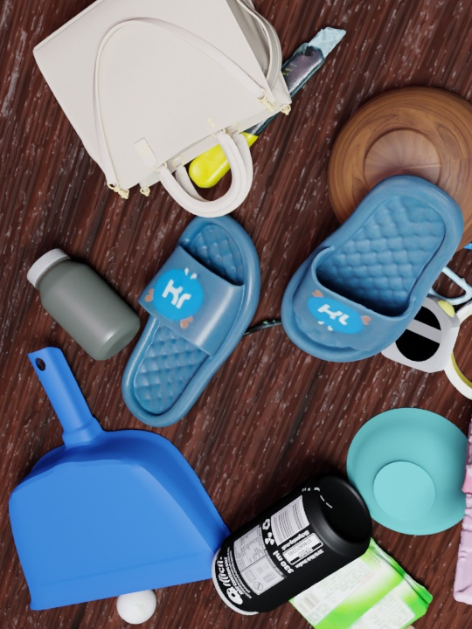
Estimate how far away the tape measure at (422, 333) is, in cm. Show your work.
Endpoints: (447, 301), (396, 362)
Real size ≈ 6.8 cm
Size in pixels = √((447 − 396)² + (362 − 301)²) = 80 px
Focal length ≈ 800 px
Depth = focal length × real size ÷ size in pixels = 800 × 6.8 ÷ 80 = 68.0 cm
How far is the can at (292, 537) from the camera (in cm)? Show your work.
Endpoints: (218, 594), (362, 498)
Real size ≈ 15.7 cm
Size in pixels = √((362 − 218)² + (594 − 498)²) = 173 px
Depth = focal length × real size ÷ size in pixels = 800 × 15.7 ÷ 173 = 72.6 cm
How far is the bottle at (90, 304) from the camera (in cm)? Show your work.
Endpoints: (38, 258), (124, 347)
Real size ≈ 11.9 cm
Size in pixels = √((124 − 38)² + (347 − 258)²) = 124 px
Depth = focal length × real size ÷ size in pixels = 800 × 11.9 ÷ 124 = 76.8 cm
